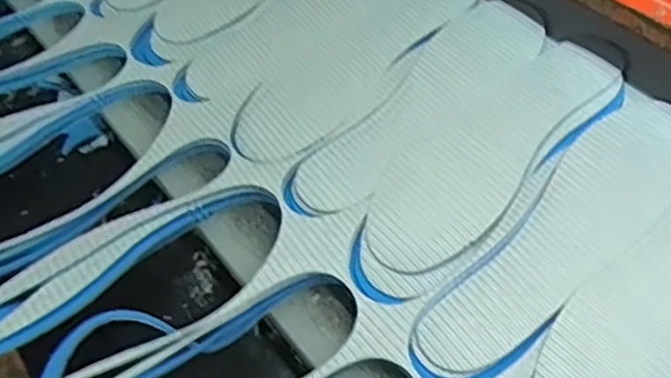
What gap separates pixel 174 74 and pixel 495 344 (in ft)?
1.202

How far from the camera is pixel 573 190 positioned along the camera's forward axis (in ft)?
1.527

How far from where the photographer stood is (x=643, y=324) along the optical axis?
0.400 meters

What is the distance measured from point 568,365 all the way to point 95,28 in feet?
1.734

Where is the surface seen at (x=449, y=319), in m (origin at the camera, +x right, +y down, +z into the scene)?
(0.073, 0.083, 0.426)

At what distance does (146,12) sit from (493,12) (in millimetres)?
329

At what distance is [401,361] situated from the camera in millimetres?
411

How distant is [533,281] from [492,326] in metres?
0.042

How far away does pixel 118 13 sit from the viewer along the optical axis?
679 millimetres

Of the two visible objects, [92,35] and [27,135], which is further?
[92,35]

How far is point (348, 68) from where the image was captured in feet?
1.878

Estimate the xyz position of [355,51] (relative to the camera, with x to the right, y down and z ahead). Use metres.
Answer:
(0.018, -0.118, 0.582)

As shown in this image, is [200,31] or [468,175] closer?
[468,175]

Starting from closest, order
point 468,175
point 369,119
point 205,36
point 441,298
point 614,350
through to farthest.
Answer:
point 614,350 < point 441,298 < point 468,175 < point 369,119 < point 205,36

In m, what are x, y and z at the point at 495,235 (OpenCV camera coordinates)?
(0.109, 0.032, 0.450)

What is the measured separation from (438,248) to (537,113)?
13.9 centimetres

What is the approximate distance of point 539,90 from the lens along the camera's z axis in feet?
1.697

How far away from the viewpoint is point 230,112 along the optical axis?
57.3 centimetres

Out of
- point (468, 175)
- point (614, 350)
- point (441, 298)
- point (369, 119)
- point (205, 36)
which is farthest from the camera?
point (205, 36)

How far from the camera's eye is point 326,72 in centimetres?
58.0

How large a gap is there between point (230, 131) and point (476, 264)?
0.768 feet

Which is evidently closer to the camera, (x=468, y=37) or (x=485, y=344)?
(x=485, y=344)

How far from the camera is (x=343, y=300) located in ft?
1.558
